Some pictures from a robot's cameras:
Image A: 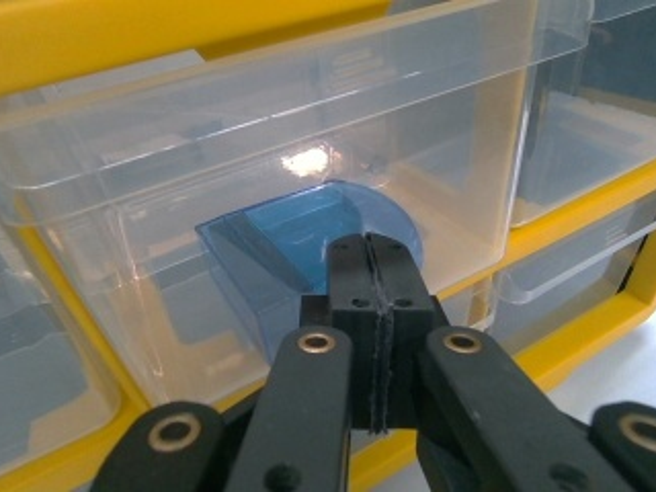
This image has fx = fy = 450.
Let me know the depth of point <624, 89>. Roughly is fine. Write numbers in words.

Six inches.

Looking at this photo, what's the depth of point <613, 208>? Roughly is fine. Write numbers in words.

Seven inches.

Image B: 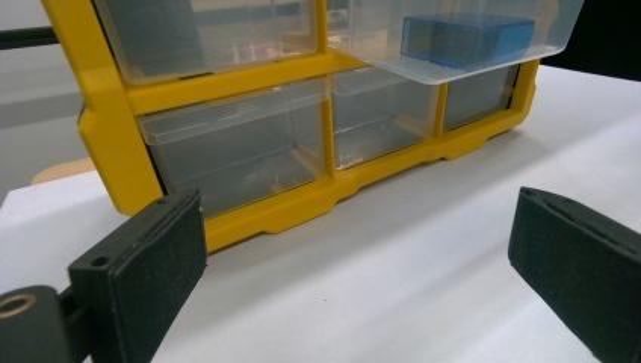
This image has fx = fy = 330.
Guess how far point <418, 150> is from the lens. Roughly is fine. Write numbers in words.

Twelve inches.

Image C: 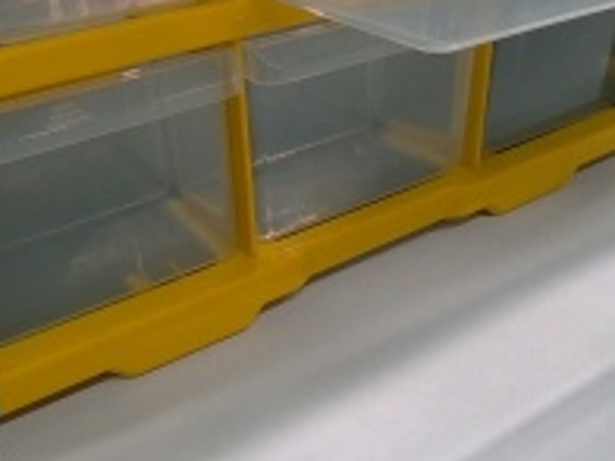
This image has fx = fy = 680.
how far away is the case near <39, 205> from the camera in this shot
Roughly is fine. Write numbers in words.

Eight inches.

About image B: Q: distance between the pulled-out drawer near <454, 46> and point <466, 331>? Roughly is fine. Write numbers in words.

Six inches.

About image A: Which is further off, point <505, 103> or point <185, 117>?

Point <505, 103>.

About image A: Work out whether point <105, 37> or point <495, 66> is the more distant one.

Point <495, 66>.

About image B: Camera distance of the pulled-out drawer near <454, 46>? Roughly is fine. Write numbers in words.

Six inches.

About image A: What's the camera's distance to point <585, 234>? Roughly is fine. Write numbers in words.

Seven inches.

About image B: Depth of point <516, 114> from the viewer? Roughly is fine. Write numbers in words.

Fourteen inches.

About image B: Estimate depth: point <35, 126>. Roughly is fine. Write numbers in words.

Thirty-eight inches.

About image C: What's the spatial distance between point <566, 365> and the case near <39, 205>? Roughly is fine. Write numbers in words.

Seven inches.

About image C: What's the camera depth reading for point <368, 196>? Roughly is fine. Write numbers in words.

Twelve inches.

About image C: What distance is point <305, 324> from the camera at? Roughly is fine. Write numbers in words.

Eleven inches.

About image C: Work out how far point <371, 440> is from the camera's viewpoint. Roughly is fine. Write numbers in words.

Eight inches.

